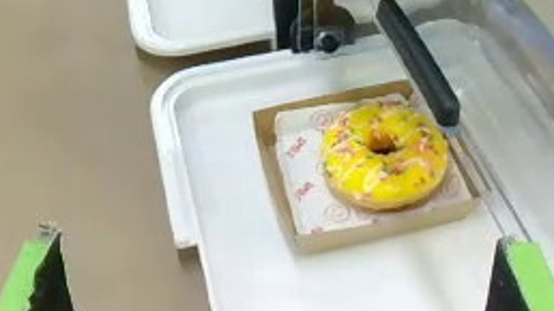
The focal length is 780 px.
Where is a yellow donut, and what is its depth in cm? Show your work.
Position in the image: (383, 153)
Opposite edges: (323, 156), (447, 156)
Size in pixels = 447 - 323 = 124 px
Real size ≈ 9.1 cm
Depth = focal length · real size / size in pixels = 780 · 9.1 / 124 = 57.2 cm
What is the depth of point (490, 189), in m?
0.544
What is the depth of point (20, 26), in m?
0.765
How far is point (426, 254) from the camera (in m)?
0.516
